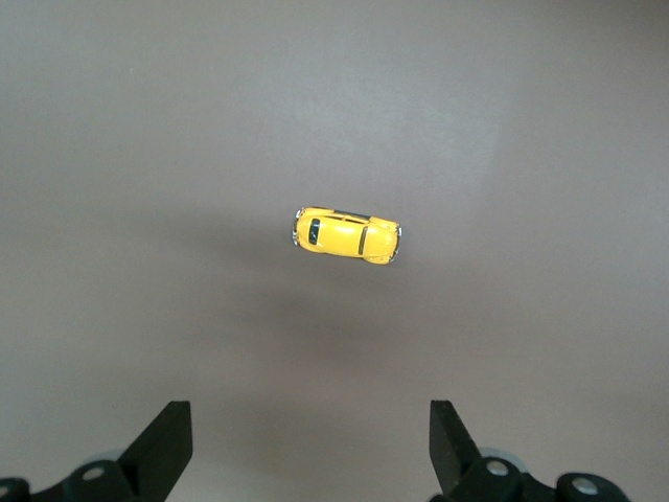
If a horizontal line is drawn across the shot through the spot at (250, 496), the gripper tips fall above it.
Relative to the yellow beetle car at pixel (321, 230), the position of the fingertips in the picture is lower.
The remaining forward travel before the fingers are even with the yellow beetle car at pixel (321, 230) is 0.24 meters.
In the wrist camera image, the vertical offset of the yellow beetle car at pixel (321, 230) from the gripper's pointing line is 0.07 meters up.
